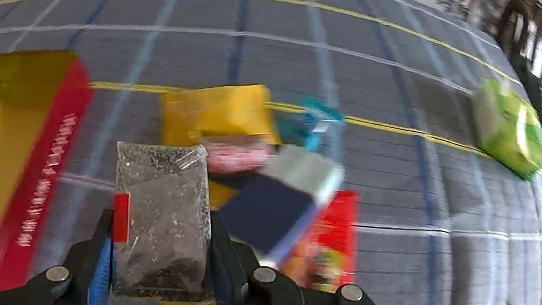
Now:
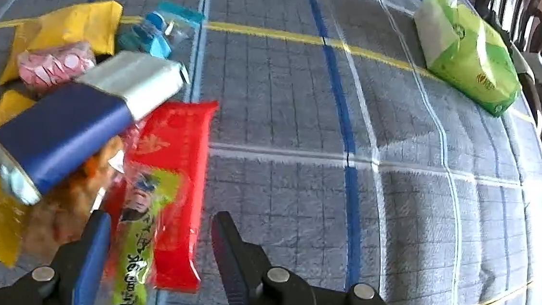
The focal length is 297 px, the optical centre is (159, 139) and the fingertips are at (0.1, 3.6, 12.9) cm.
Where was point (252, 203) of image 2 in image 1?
[373, 265]
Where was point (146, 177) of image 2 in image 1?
[322, 252]
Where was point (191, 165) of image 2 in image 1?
[346, 242]
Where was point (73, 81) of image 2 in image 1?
[256, 171]
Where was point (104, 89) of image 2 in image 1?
[293, 185]
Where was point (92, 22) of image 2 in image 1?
[251, 109]
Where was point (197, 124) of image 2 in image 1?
[346, 210]
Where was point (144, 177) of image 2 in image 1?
[321, 252]
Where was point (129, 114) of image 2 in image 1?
[315, 208]
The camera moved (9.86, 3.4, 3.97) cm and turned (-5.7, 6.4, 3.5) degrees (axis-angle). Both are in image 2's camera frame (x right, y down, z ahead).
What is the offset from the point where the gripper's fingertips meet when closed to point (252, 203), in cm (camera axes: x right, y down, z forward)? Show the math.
In image 1: (373, 265)
Lens distortion: too large to triangulate
Estimated depth ≈ 15.2 cm
Right of the camera ≈ 5.0 cm
Down from the camera ≈ 3.5 cm
From the fingertips = (right, down, depth) - fingertips = (5.0, 3.5, 15.2) - (0.1, 3.6, 12.9) = (4.9, -0.1, 2.3) cm
Would closing now pinch that exact spot? no
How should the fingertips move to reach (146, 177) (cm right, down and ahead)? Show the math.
In image 1: (322, 252)
Lens distortion: too large to triangulate
Estimated depth ≈ 14.4 cm
Right of the camera = (x - centre x) * depth / focal length = (146 - 159) * 14.4 / 297 = -0.6 cm
Down from the camera = (y - centre y) * depth / focal length = (177 - 139) * 14.4 / 297 = 1.8 cm
From the fingertips = (right, down, depth) - fingertips = (-0.6, 1.8, 14.4) - (0.1, 3.6, 12.9) = (-0.7, -1.8, 1.5) cm
Would closing now pinch that exact spot? no
